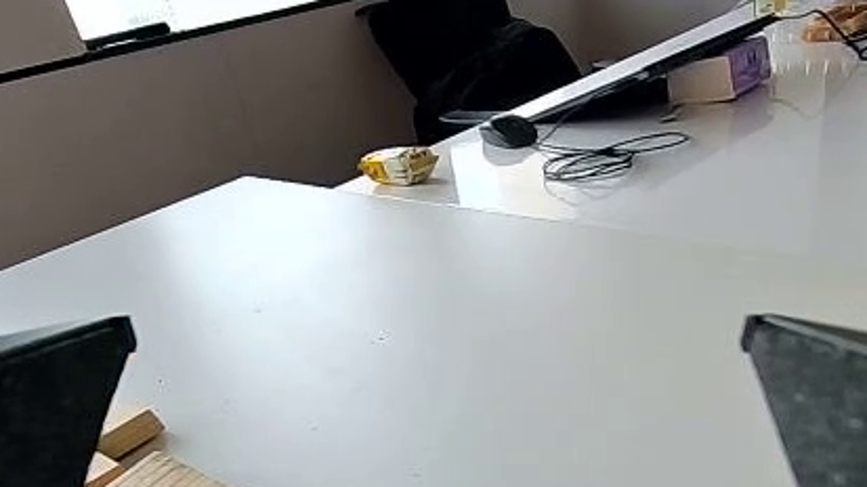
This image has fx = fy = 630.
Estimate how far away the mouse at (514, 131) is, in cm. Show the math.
Real size: about 8.0 cm
Endpoints: (481, 131), (536, 131)
Apparent size = 536 - 481 = 55 px
Distance from the camera = focal length * real size / apparent size = 630 * 8.0 / 55 = 91.6 cm
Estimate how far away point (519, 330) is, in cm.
46.0
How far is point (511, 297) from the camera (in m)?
0.51
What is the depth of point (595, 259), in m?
0.54
